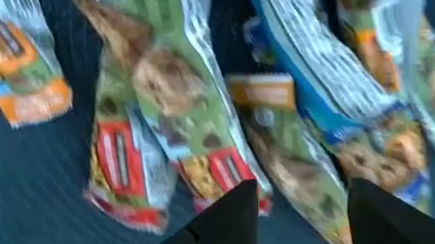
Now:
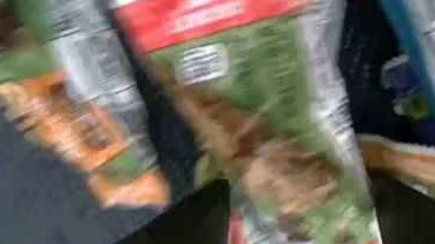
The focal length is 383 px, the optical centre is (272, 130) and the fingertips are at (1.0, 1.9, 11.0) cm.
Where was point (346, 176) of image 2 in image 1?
[209, 84]
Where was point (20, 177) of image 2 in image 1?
out of view
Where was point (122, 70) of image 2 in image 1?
[34, 6]
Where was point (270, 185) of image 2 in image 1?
[152, 86]
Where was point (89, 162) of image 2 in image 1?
[3, 68]
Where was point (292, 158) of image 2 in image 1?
[169, 62]
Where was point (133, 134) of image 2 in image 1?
[42, 50]
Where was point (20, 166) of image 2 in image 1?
out of view
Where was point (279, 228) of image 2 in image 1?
[161, 130]
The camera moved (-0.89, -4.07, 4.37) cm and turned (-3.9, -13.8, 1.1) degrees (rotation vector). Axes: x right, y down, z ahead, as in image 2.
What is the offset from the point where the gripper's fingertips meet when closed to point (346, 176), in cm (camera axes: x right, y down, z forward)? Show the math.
In image 1: (209, 84)
Lens distortion: small
With the camera's turn undone = (209, 84) rotated by (3.9, 13.8, -1.1) degrees = (301, 58)
Disparity in y = 58 - 176 = -118 px
Pixels from centre = 58 - 130 = -72 px
Depth = (focal length * move down - pixels from centre * move ahead) / disparity = (383 * (-4.07) - (-72) * 4.37) / (-118) = (-1558.81 - (-314.64)) / (-118) = -1244.17 / (-118) = 10.5 cm
Right of the camera = (x - centre x) * depth / focal length = (346 - 272) * 10.5 / 383 = 2.0 cm
Down from the camera = (y - centre y) * depth / focal length = (176 - 130) * 10.5 / 383 = 1.3 cm
Offset = (right, down, depth) - fingertips = (2.0, 1.3, 10.5) - (1.0, 1.9, 11.0) = (1.0, -0.6, -0.5) cm
Would the fingertips close on that exact spot? yes
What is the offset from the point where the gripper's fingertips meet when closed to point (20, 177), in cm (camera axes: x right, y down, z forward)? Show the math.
In image 1: out of view, so can't triangulate
Depth by eye ≈ 13.4 cm
Right of the camera = (x - centre x) * depth / focal length = (20 - 272) * 13.4 / 383 = -8.8 cm
Down from the camera = (y - centre y) * depth / focal length = (177 - 130) * 13.4 / 383 = 1.6 cm
Offset = (right, down, depth) - fingertips = (-8.8, 1.6, 13.4) - (1.0, 1.9, 11.0) = (-9.8, -0.3, 2.4) cm
Would the fingertips close on that exact spot? no
